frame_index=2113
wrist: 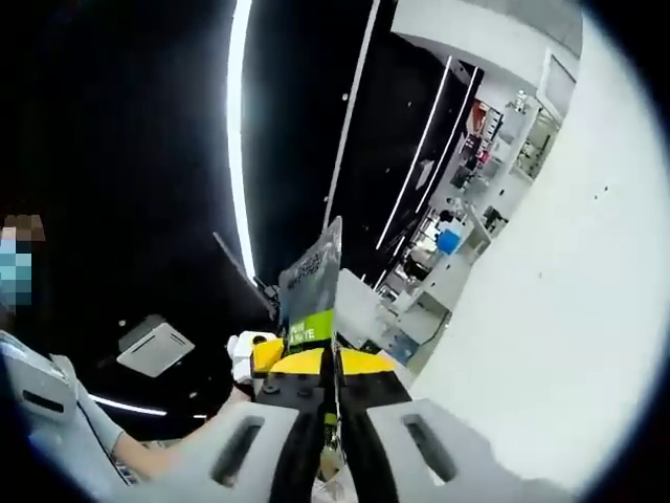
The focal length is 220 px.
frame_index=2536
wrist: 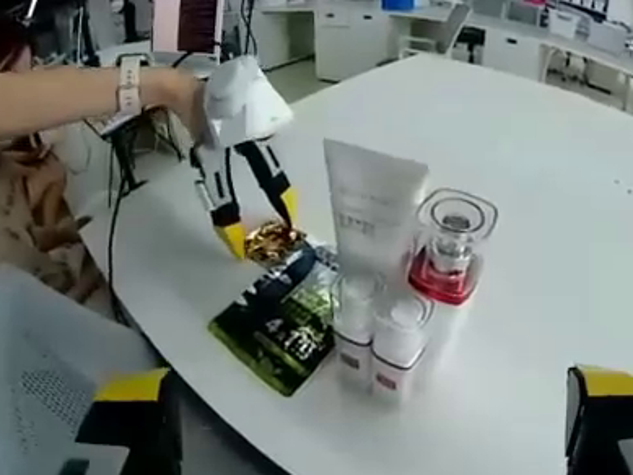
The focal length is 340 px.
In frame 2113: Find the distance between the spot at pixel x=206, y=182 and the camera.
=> 1.72 meters
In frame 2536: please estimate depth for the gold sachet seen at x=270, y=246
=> 0.39 meters
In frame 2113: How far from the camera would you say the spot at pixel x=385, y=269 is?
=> 5.81 meters
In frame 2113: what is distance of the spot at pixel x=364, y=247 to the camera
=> 5.29 meters
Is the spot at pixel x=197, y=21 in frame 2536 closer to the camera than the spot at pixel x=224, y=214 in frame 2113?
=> Yes
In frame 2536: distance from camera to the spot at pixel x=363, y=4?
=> 2.58 meters
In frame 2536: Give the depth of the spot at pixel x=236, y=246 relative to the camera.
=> 0.36 meters
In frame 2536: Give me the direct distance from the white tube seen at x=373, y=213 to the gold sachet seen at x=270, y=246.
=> 0.22 meters
